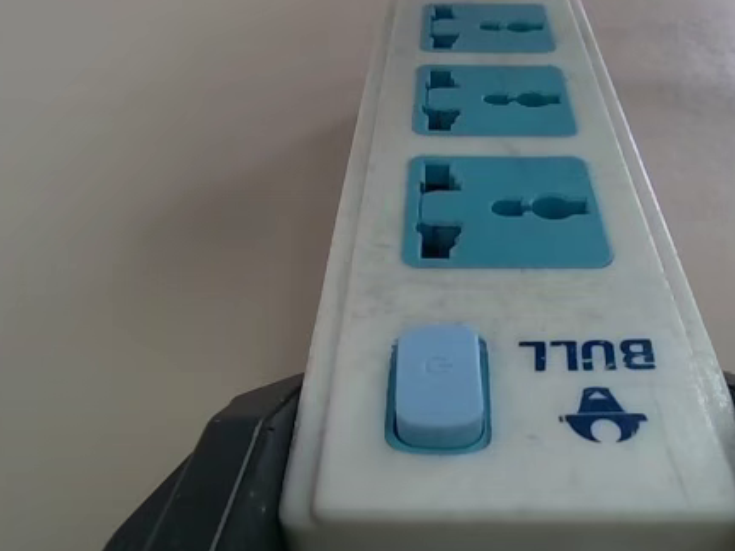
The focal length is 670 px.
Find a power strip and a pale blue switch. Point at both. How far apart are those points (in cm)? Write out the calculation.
Power strip: pixel (519, 451), depth ≈ 7.9 cm
Pale blue switch: pixel (436, 371), depth ≈ 8.3 cm
Offset in the image plane ≈ 1.4 cm
Depth offset = 8.3 − 7.9 = 0.4 cm
Straight-line distance = √(offset in the image plane² + depth offset²) = √(1.4² + 0.4²) = 1.5 cm
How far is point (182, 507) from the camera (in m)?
0.067
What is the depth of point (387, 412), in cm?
8.2
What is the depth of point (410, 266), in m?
0.102
